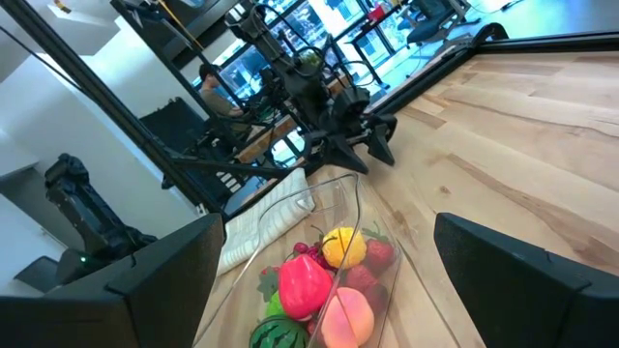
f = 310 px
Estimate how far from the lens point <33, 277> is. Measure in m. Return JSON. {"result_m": 3.165}
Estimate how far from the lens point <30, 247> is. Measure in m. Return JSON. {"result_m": 3.323}
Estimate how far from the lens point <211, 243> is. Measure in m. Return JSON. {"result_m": 0.094}
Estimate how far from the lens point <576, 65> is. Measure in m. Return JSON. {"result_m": 0.428}
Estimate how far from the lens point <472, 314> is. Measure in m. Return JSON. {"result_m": 0.089}
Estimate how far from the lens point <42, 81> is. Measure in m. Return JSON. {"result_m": 3.510}
